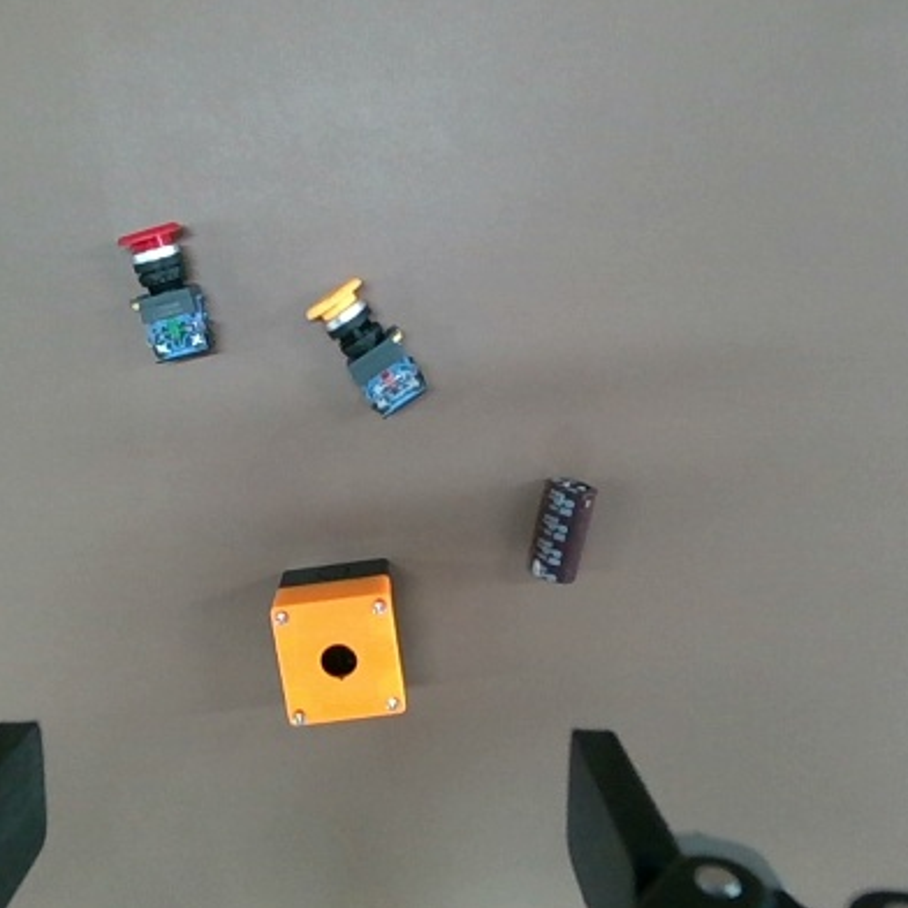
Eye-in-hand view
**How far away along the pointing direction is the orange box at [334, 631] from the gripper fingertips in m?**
0.355

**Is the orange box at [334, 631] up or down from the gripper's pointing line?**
down

